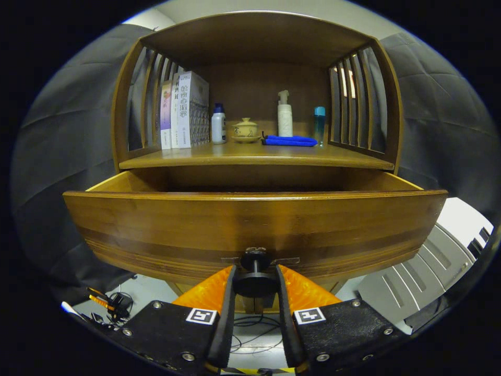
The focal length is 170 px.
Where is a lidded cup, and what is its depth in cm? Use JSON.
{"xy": [246, 129], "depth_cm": 43.6}
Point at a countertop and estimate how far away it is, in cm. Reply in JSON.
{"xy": [256, 155], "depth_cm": 25.5}
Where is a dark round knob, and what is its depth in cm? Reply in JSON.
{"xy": [255, 282], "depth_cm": 10.9}
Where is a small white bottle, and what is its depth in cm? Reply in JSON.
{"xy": [218, 124], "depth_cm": 42.5}
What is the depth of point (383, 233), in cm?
14.6
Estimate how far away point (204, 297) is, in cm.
8.4
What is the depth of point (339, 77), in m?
0.358
